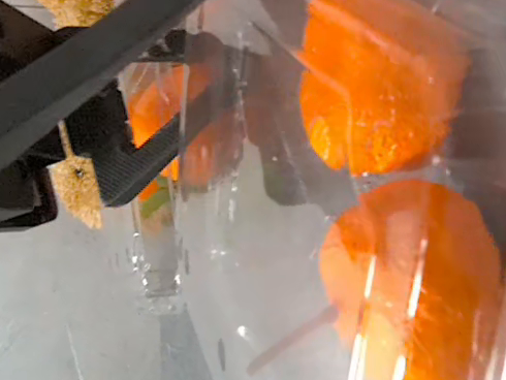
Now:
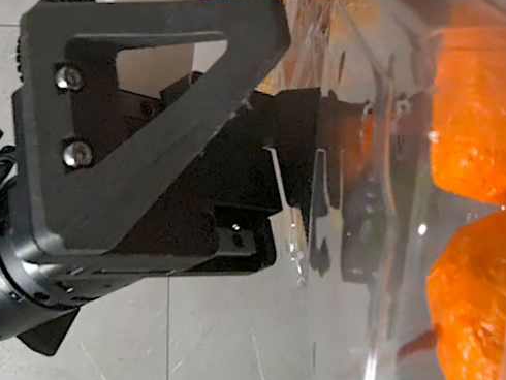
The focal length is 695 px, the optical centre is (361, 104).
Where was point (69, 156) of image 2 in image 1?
moved
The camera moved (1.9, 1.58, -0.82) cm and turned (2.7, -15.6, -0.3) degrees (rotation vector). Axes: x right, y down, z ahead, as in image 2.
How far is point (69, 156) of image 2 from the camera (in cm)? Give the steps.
In image 1: it moved, so can't triangulate
Depth ~ 18.2 cm
